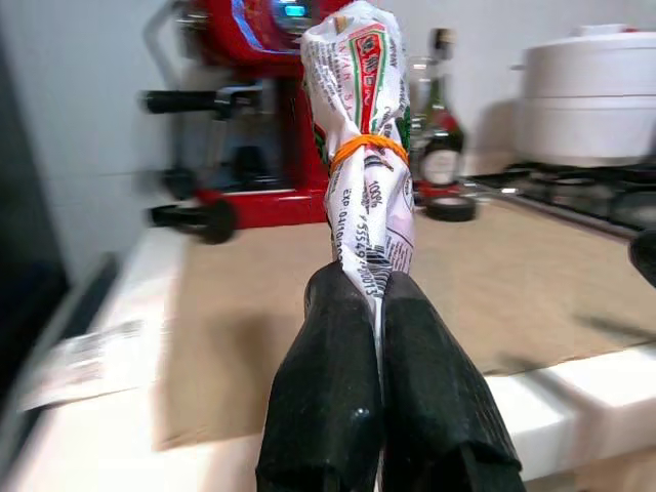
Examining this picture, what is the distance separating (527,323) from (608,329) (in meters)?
0.053

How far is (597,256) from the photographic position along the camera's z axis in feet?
1.303

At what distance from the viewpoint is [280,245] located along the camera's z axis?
0.450m

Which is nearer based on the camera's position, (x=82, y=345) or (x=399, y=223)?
(x=399, y=223)

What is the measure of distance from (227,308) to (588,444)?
0.823 ft

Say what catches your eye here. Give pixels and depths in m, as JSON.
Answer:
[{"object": "long white printed package", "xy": [363, 154], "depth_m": 0.123}]

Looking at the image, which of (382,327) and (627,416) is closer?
(382,327)

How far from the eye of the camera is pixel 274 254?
0.427m

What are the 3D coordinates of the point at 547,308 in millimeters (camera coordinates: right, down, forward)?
(163, 46, 311)

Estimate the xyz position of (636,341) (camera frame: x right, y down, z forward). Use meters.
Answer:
(0.200, 0.062, 0.271)

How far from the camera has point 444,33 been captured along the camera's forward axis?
593mm

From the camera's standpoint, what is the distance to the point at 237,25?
0.436 metres

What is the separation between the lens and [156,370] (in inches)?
9.95

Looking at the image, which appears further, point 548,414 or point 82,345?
point 82,345

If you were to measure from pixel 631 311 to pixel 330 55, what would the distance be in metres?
0.296

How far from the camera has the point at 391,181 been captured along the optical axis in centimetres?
11.7

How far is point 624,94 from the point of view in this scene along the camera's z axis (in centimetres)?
54.3

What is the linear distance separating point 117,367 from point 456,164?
55.0cm
